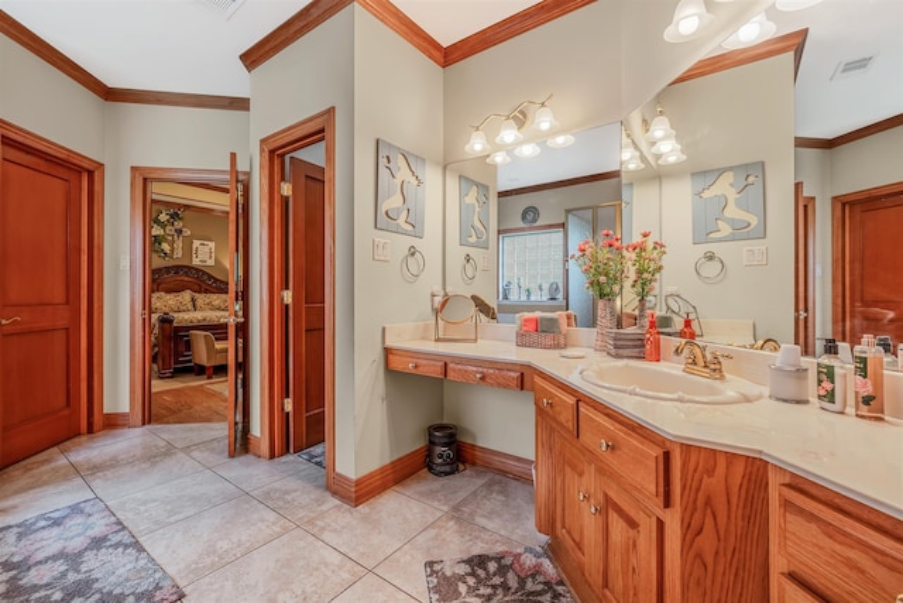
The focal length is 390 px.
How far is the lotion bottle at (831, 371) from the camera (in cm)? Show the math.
Opposite edges: (832, 338), (830, 411)
Actual size ≈ 18.7 cm
Apparent size = sqrt((832 - 830)^2 + (411 - 338)^2) = 73 px
Distance from the camera = focal length * actual size / apparent size = 390 * 18.7 / 73 = 99.9 cm
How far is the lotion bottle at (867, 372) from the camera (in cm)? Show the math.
Opposite edges: (868, 335), (869, 418)
Actual size ≈ 20.1 cm
Apparent size = sqrt((869 - 868)^2 + (418 - 335)^2) = 83 px
Distance from the camera = focal length * actual size / apparent size = 390 * 20.1 / 83 = 94.4 cm
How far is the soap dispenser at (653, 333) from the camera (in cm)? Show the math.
Opposite edges: (652, 311), (652, 362)
Actual size ≈ 21.5 cm
Apparent size = 362 - 311 = 51 px
Distance from the camera = focal length * actual size / apparent size = 390 * 21.5 / 51 = 164.4 cm
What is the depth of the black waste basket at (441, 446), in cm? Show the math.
Opposite edges: (443, 422), (442, 476)
Actual size ≈ 32.6 cm
Apparent size = sqrt((443 - 442)^2 + (476 - 422)^2) = 54 px
Distance from the camera = focal length * actual size / apparent size = 390 * 32.6 / 54 = 235.4 cm
